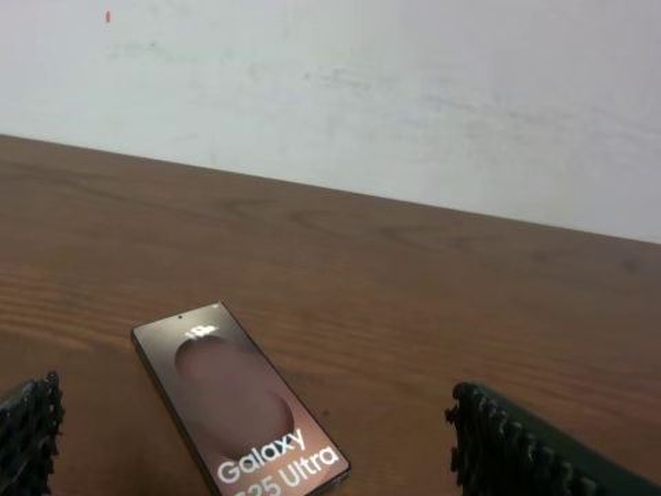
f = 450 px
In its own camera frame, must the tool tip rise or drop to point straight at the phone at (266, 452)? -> down
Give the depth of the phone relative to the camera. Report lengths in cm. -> 25.8 centimeters
